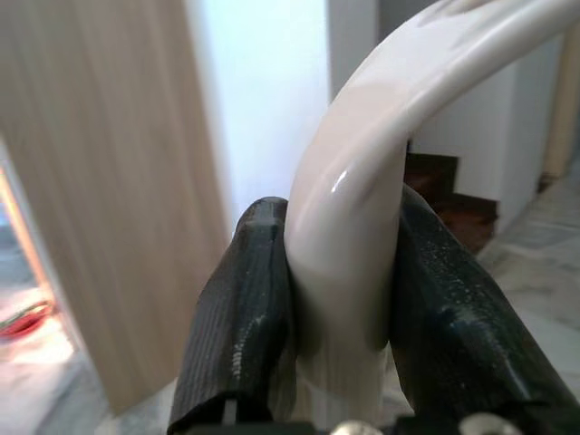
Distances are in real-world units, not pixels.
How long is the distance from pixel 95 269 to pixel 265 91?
1.988 ft

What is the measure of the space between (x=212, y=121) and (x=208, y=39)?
0.697 feet

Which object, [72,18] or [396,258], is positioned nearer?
[396,258]

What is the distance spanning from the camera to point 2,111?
790mm

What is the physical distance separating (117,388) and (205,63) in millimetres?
917

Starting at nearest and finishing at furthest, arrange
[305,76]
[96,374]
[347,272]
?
[347,272] → [305,76] → [96,374]

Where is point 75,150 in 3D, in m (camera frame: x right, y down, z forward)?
(-0.502, -0.145, 0.851)

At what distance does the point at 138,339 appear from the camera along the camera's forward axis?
3.365 ft

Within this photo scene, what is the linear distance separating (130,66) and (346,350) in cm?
98.1

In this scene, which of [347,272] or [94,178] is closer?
[347,272]

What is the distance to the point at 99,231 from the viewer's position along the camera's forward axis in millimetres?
905

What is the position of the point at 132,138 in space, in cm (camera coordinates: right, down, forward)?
(-39.5, -18.7, 91.3)

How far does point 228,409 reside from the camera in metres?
0.071

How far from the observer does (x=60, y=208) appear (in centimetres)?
85.0

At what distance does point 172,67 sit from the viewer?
94.3cm

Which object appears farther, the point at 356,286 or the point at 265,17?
the point at 265,17

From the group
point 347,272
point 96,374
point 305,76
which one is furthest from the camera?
point 96,374

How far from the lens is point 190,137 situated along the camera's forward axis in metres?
1.018

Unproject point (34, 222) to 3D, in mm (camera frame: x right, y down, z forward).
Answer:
(-584, 22, 833)

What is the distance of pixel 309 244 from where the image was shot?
62 mm

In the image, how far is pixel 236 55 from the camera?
0.879m

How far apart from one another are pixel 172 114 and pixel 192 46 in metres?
0.188

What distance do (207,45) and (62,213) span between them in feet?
1.794
